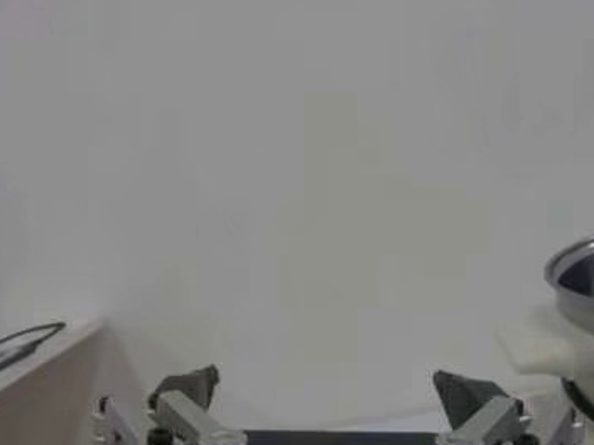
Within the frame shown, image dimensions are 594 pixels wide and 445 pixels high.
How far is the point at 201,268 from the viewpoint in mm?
708

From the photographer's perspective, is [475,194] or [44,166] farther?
[44,166]

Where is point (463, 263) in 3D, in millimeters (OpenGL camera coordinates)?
(200, -50, -662)

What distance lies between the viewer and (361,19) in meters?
0.656

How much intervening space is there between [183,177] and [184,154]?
0.096 ft

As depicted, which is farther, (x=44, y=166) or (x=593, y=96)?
(x=44, y=166)

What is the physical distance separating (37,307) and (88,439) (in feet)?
0.637

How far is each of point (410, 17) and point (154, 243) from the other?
41.6cm

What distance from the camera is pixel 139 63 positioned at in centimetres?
69.8

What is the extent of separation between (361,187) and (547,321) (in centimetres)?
36.3

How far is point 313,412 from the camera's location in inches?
27.72

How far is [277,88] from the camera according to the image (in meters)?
0.676

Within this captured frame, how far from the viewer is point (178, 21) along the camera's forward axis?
2.254 ft

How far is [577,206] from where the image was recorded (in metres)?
0.638

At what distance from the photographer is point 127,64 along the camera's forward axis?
2.299ft

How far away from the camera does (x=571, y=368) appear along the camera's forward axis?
28.8 centimetres

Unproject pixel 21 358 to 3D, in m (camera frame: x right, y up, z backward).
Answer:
(-0.277, -0.136, -0.554)

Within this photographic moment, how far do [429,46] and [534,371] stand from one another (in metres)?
0.453

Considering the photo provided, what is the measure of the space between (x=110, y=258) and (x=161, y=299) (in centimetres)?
8.5

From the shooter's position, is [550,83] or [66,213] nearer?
[550,83]

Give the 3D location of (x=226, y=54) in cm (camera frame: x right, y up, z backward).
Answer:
(-8.4, 20.2, -68.2)
